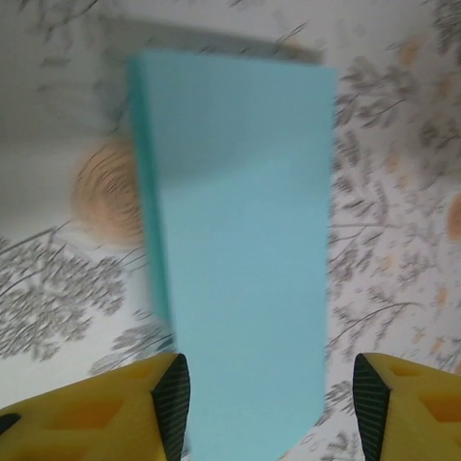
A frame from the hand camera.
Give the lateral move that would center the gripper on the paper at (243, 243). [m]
0.011 m to the left.
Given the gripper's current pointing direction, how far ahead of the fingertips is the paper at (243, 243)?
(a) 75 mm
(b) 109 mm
a
